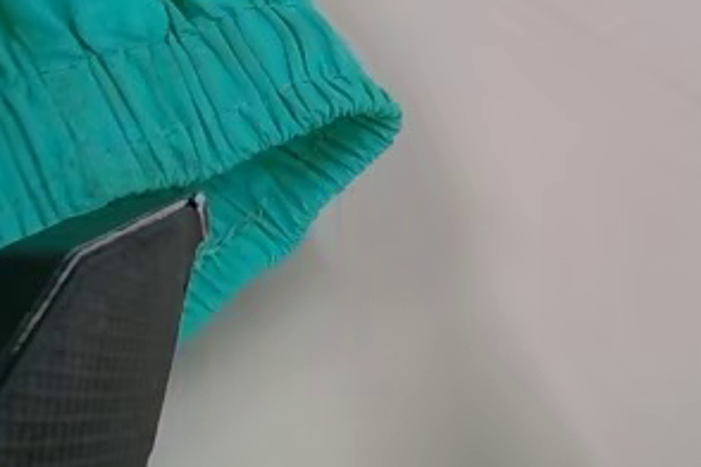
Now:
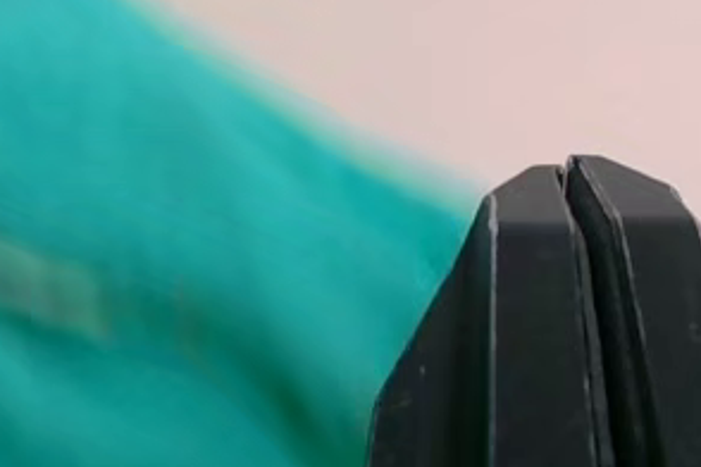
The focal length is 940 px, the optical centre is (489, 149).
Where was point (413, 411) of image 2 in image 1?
on the gripper
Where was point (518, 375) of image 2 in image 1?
on the gripper
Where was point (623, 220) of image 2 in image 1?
on the gripper
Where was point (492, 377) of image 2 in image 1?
on the gripper
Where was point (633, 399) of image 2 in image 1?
on the gripper
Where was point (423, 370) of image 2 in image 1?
on the gripper
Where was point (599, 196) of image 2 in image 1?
on the gripper
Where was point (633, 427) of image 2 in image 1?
on the gripper
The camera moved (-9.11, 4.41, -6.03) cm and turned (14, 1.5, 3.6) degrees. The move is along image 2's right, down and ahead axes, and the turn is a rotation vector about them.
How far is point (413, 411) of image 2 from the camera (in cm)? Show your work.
Same point in image 1: it moves with the camera, so can't triangulate
Depth ≈ 6.4 cm
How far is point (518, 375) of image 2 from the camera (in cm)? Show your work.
Same point in image 1: it moves with the camera, so can't triangulate
Depth ≈ 6.2 cm
